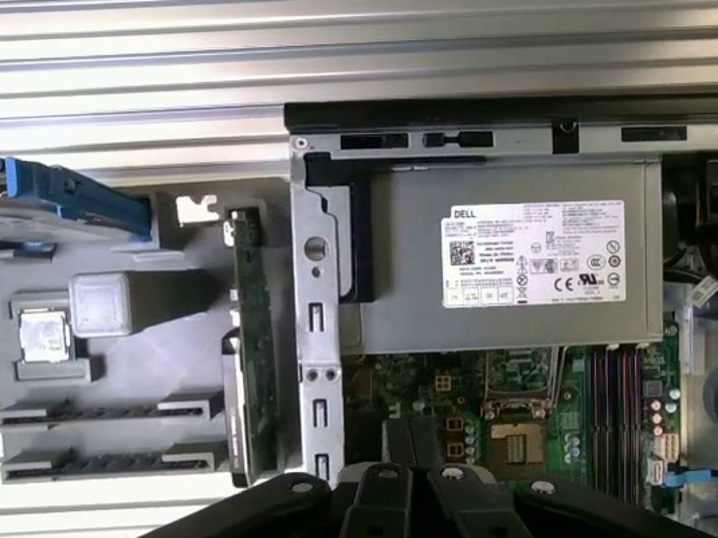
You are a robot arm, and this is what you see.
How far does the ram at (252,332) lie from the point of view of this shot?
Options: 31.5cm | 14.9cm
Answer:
31.5cm
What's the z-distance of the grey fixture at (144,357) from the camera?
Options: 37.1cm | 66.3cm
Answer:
37.1cm
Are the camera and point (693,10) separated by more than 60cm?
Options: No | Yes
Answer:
No
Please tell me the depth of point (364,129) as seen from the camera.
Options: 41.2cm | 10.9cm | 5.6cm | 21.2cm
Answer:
21.2cm
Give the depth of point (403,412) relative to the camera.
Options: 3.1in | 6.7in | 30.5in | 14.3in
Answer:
14.3in
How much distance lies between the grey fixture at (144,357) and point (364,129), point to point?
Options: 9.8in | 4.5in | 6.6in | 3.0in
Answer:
9.8in
